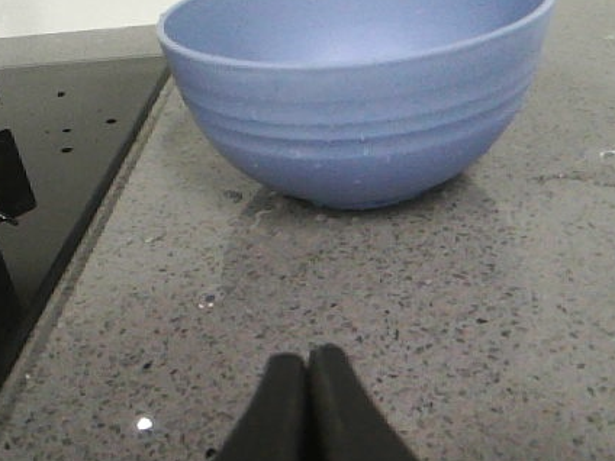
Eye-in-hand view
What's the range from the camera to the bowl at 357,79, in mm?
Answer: Looks like 213 millimetres.
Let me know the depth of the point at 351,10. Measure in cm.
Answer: Roughly 33.4 centimetres from the viewpoint.
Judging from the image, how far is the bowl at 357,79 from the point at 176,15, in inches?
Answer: The distance is about 4.2 inches.
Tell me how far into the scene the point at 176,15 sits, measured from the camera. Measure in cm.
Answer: I'd say 28.5 centimetres.
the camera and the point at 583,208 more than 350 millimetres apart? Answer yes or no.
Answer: no
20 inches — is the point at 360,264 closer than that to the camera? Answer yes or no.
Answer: yes
